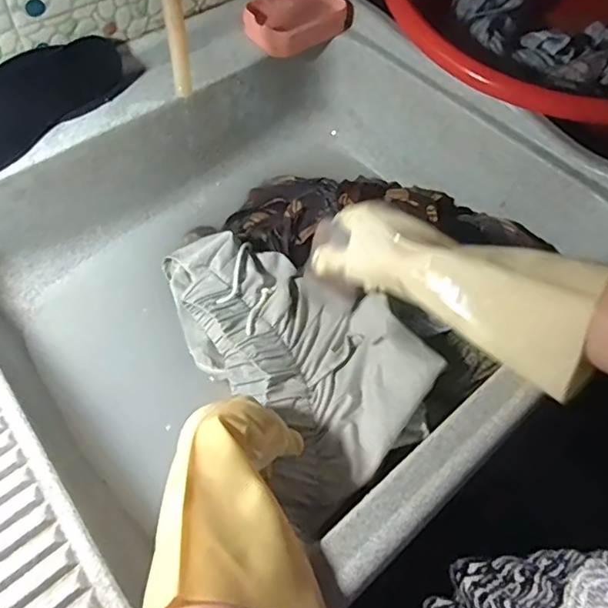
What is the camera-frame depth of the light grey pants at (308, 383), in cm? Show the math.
Edge pixels: (208, 234), (363, 487)
Real span parallel to the image plane ≈ 31.1 cm
Span in pixels = sqrt((363 - 208)^2 + (487 - 234)^2) = 297 px
Focal length ≈ 540 px
Distance = focal length * real span / span in pixels = 540 * 31.1 / 297 = 56.5 cm
